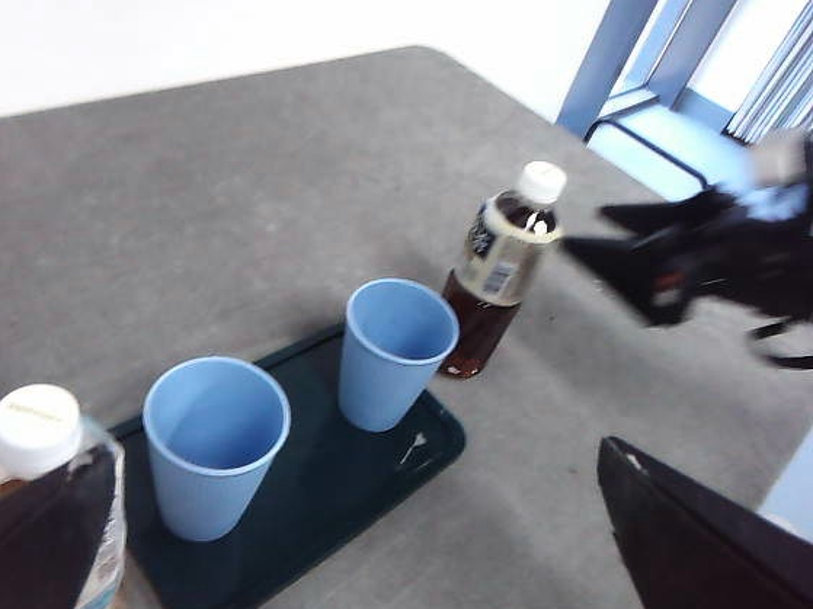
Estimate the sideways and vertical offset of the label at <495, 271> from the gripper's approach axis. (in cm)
Aligning the claw with the label at <495, 271> in gripper coordinates takes 10.8cm to the right and 9.1cm down.
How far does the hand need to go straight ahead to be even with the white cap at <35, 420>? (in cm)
Approximately 11.6cm.
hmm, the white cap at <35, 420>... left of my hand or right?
I'm going with left.
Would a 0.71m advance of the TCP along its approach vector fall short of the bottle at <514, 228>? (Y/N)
N
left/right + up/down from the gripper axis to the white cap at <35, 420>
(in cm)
The gripper should go 12.4cm to the left and 6.0cm down.
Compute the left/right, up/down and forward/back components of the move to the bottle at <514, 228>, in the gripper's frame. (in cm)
The hand-frame displacement from the fingertips to the bottle at <514, 228> is 11.7cm to the right, 5.3cm down and 38.7cm forward.
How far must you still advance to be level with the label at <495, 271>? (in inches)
15.7in ahead.
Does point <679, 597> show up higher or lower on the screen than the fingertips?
Point <679, 597> is lower in the picture.
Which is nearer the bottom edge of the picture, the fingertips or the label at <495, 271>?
The fingertips are closer to the bottom edge than the label at <495, 271>.
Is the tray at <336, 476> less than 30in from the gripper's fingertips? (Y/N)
Y
